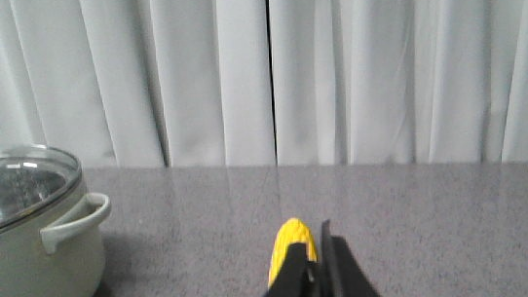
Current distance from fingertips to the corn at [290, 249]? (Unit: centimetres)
1.4 centimetres

